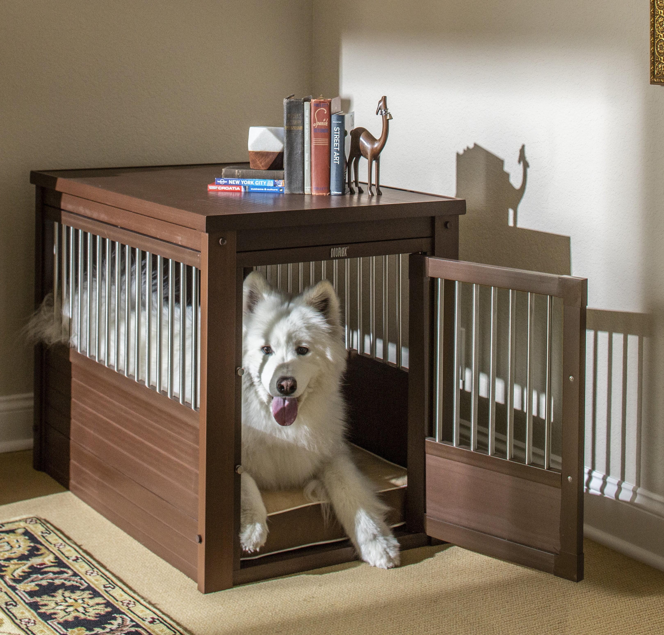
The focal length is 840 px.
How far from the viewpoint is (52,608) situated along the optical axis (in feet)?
5.36

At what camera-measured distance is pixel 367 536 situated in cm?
182

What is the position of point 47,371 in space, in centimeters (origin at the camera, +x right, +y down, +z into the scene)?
(-80, 15, 236)

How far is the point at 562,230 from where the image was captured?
2002 millimetres

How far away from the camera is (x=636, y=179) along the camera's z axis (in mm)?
1818

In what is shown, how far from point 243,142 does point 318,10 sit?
1.68ft

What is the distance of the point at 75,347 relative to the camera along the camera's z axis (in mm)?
2176

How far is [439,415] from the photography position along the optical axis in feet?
6.10

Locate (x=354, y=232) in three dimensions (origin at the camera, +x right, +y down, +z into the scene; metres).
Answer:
(0.05, -0.18, 1.76)

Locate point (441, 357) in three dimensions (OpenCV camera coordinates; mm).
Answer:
(243, 87, 1848)

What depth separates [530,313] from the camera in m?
1.66

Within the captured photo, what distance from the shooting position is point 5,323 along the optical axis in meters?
2.51

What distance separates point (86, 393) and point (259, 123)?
3.88ft

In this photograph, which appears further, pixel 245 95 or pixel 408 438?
pixel 245 95

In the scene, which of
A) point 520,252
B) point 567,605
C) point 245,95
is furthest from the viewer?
point 245,95

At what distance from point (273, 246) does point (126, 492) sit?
738 mm

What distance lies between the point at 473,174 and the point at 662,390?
752 millimetres

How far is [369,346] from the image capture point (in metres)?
2.41

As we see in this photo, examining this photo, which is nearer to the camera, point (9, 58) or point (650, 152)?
point (650, 152)

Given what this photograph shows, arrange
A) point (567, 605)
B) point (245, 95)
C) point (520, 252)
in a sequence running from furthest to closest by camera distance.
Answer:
point (245, 95)
point (520, 252)
point (567, 605)

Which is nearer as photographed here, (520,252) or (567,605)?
(567,605)

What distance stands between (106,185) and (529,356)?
108 centimetres

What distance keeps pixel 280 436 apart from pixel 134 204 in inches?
23.5
